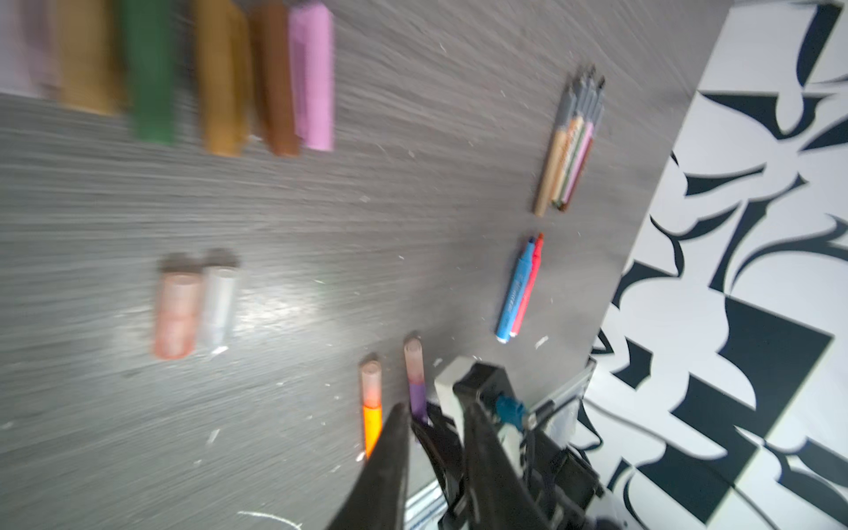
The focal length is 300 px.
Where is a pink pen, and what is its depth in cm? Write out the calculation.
Position in the image: (529, 287)
Edge pixels: (514, 336), (543, 234)
Size in the image = √((543 - 514)² + (336 - 234)²) = 106 px
True size ≈ 12.2 cm
Depth = focal length × true size / size in the image = 300 × 12.2 / 106 = 34.5 cm
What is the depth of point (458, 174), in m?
0.234
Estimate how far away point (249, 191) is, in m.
0.148
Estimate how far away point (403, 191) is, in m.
0.206
